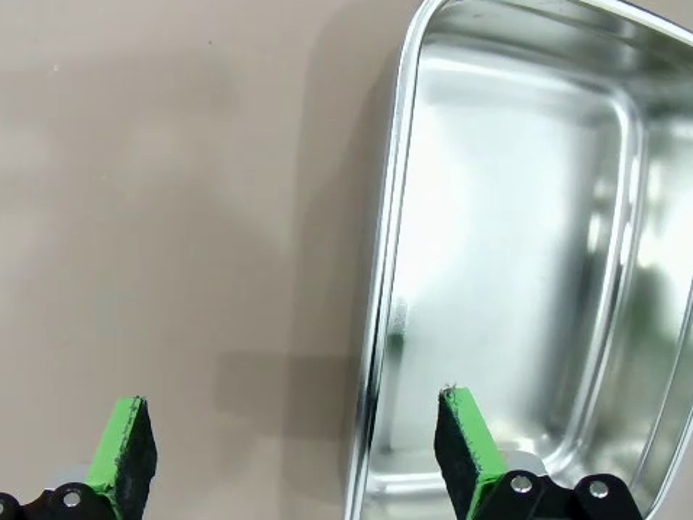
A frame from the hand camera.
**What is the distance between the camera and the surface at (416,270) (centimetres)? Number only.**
17.7

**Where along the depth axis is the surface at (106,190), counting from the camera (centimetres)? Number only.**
15.2

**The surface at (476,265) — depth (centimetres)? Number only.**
18.1

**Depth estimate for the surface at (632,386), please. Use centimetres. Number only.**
18.4

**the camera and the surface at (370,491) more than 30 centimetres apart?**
no

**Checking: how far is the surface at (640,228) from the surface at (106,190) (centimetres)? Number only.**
19.2

